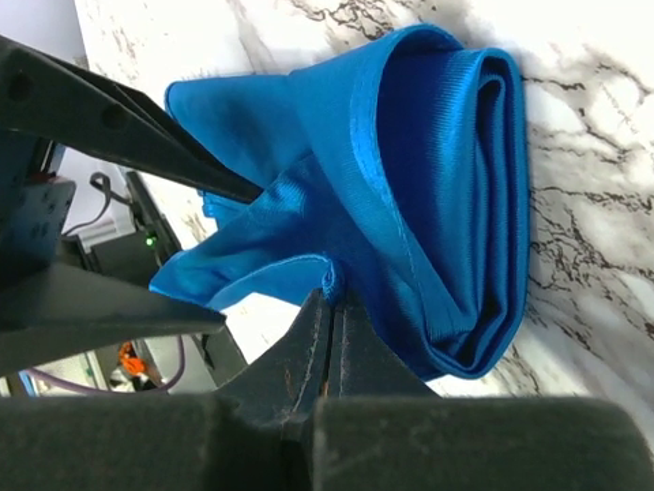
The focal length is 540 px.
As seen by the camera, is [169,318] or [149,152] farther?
[169,318]

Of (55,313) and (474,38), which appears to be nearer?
(474,38)

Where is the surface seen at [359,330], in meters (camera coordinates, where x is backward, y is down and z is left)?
(-0.110, 0.017, -0.007)

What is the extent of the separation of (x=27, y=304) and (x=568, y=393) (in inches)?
6.77

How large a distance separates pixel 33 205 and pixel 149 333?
63 mm

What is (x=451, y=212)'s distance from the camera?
0.123 metres

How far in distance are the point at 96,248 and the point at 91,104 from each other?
14.84 inches

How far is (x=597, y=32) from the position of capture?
9.5cm

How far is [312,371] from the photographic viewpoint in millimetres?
89

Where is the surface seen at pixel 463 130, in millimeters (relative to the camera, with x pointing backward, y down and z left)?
(-115, -25, -30)

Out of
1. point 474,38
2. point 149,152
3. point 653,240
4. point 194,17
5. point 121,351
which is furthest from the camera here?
point 121,351

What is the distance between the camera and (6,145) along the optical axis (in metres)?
0.171

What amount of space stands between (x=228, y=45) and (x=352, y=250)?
13.8 cm

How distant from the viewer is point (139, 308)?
8.41 inches

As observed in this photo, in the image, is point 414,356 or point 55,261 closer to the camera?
point 414,356

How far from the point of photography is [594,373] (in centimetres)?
12.3

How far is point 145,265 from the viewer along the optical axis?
516 millimetres

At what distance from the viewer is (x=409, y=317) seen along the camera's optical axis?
0.440 ft

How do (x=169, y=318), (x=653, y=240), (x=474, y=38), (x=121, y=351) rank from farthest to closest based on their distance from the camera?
1. (x=121, y=351)
2. (x=169, y=318)
3. (x=474, y=38)
4. (x=653, y=240)

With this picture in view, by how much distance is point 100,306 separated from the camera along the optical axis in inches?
8.07

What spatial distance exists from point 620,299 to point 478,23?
6.9 cm

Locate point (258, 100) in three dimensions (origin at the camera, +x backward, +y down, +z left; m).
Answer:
(-0.201, -0.055, 0.026)

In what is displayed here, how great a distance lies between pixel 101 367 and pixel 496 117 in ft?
7.879
